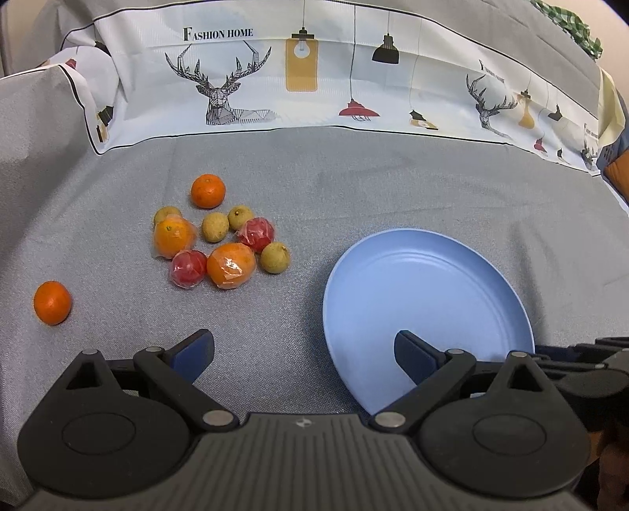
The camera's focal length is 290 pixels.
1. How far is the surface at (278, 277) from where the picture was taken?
0.253 metres
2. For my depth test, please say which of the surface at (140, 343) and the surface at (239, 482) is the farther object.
The surface at (140, 343)
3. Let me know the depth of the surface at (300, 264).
0.266 metres
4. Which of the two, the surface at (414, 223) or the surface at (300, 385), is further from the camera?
The surface at (414, 223)
